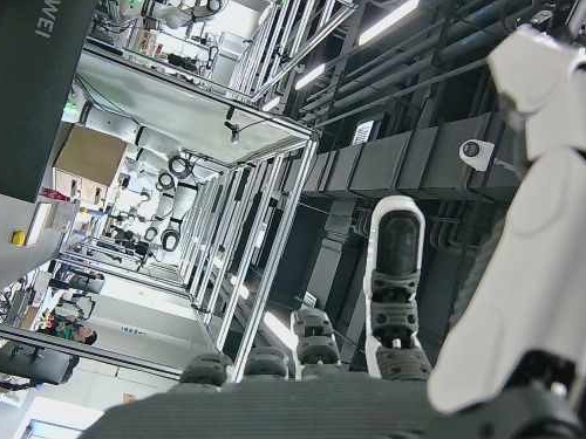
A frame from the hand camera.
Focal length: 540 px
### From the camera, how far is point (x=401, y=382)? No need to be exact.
Approx. 4 inches.

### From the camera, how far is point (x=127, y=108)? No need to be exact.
Approx. 108 inches.

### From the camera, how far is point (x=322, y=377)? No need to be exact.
Approx. 4 inches.

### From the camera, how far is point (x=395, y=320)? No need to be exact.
Approx. 8 inches.

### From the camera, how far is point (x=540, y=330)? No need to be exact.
Approx. 3 inches.

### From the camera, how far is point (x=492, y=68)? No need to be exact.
Approx. 4 inches.

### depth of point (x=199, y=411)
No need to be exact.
Approx. 4 inches.

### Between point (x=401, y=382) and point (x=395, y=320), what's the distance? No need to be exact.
Approx. 4 inches.

